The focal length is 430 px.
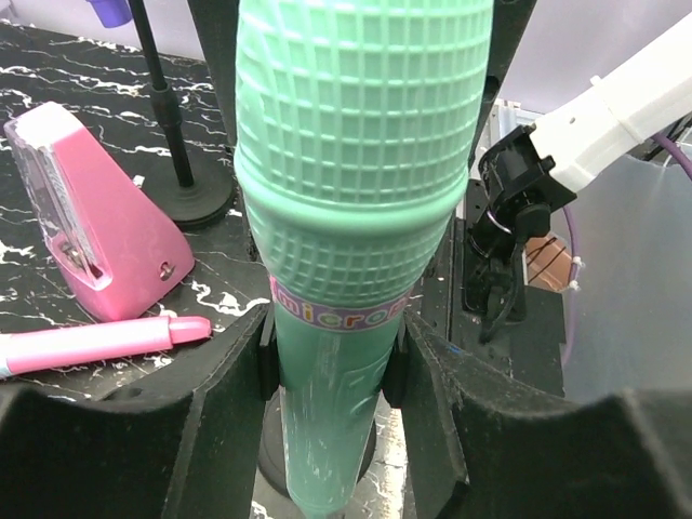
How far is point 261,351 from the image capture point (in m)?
0.120

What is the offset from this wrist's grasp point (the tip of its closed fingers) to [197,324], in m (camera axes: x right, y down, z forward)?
(-0.131, 0.040, 0.249)

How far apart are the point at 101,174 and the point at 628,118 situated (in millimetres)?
409

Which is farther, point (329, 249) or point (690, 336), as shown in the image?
point (690, 336)

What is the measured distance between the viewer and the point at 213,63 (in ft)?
0.555

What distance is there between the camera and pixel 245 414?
103 mm

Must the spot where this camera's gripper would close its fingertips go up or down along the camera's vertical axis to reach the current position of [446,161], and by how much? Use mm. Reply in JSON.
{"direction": "up", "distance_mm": 35}

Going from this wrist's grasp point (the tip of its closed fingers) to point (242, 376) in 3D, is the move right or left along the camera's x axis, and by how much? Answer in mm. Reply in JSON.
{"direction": "left", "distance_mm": 21}

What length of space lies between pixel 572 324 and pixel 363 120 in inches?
19.26

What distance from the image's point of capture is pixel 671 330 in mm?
477

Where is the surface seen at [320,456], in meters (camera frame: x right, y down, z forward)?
(-0.006, 0.064, 0.140)

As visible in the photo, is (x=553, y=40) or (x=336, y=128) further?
(x=553, y=40)

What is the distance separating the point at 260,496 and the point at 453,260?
1.064ft

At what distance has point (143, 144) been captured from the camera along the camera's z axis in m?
0.548

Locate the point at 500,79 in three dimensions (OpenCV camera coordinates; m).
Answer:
(0.062, -0.071, 0.162)

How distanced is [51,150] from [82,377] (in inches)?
8.36

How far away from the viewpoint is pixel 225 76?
0.170 metres

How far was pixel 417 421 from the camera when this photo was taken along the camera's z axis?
0.105 m

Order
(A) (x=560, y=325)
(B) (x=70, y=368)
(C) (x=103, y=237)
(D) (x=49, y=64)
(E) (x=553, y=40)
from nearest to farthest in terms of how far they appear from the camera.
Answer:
(C) (x=103, y=237)
(B) (x=70, y=368)
(A) (x=560, y=325)
(E) (x=553, y=40)
(D) (x=49, y=64)

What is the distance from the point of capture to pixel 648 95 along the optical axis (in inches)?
12.54

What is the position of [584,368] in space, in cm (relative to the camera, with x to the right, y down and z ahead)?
(25.9, 11.1, 44.1)

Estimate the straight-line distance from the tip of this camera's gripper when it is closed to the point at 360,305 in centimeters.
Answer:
6.0

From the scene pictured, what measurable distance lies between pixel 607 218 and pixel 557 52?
0.244 m

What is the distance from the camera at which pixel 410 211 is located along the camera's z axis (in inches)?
2.85

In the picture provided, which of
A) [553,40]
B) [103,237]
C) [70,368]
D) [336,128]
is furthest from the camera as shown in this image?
[553,40]

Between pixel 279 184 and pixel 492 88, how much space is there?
5.00 inches
